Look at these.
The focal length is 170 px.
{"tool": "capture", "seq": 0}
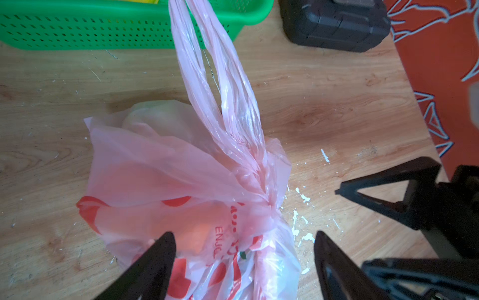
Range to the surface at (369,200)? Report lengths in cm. 16.9 cm
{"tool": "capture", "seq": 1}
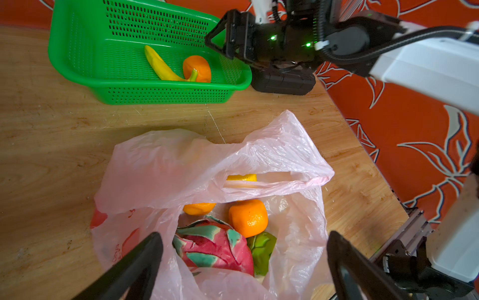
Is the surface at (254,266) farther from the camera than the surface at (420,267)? nope
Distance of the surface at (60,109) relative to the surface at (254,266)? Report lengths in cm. 44.8 cm
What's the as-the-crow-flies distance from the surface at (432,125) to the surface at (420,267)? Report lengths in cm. 43.4 cm
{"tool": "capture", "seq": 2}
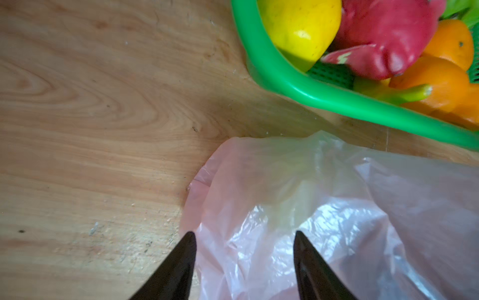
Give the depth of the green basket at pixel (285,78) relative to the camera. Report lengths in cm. 9.7 cm
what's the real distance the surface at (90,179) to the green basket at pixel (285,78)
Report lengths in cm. 18.4 cm
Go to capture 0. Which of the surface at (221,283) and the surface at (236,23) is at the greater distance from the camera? the surface at (236,23)
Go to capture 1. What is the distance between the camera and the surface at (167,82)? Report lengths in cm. 32.2 cm
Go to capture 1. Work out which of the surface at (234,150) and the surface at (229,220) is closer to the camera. the surface at (234,150)
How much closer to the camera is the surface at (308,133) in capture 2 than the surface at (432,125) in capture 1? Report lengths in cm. 33.5 cm
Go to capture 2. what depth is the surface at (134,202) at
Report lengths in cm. 16.2 cm
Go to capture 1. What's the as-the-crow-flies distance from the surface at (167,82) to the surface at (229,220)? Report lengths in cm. 27.2 cm
